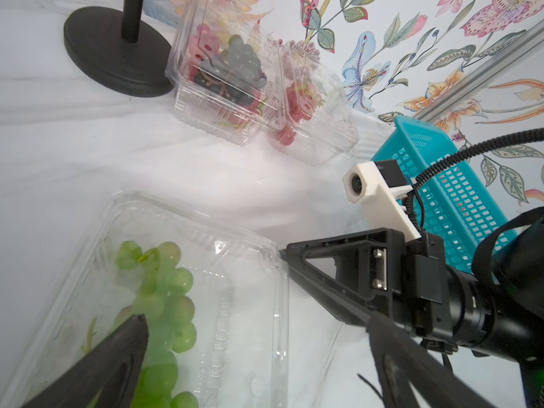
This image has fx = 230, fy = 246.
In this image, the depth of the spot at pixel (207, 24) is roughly 9.4 inches.
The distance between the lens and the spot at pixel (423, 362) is 2.8 inches.
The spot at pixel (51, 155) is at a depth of 6.6 inches.
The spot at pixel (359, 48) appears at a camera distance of 17.8 inches.
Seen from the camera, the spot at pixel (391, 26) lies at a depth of 16.9 inches.
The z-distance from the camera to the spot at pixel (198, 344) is 6.9 inches.
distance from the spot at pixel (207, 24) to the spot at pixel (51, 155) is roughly 7.5 inches
